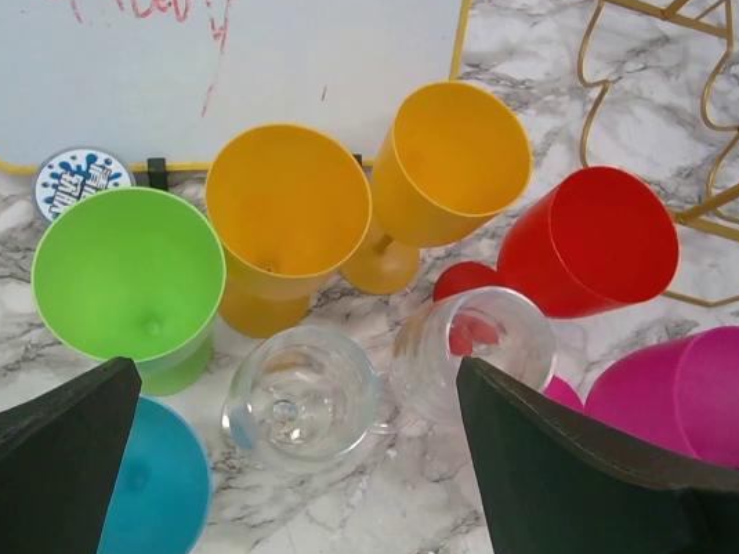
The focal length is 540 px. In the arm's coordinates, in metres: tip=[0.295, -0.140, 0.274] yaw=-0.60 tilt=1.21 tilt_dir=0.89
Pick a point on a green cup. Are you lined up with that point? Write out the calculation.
Green cup: at (129, 267)
Spot straight below the gripper: (237, 439)
Gap right in the image ≈ -0.072 m
Gap up in the image ≈ 0.085 m
Image right, in the arm's axes = (cos(yaw), sin(yaw)) = (cos(-0.60), sin(-0.60)) = (0.825, -0.565)
Image up, in the arm's axes = (-sin(yaw), cos(yaw)) = (0.565, 0.825)
Move = gap right × image right + gap up × image up = -0.072 × (0.825, -0.565) + 0.085 × (0.565, 0.825) = (-0.011, 0.111) m
New position = tip + move = (0.295, -0.140) + (-0.011, 0.111) = (0.284, -0.029) m
Distance to move = √((-0.011)² + 0.111²) = 0.112 m
Lined up (within 0.02 m)? 0.112 ≥ 0.02, so no
